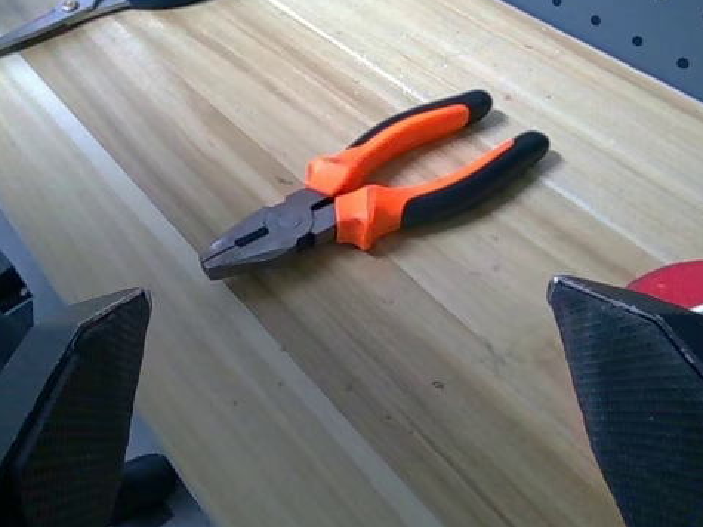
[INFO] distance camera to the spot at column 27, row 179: 26.5 cm
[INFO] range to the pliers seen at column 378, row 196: 24.2 cm
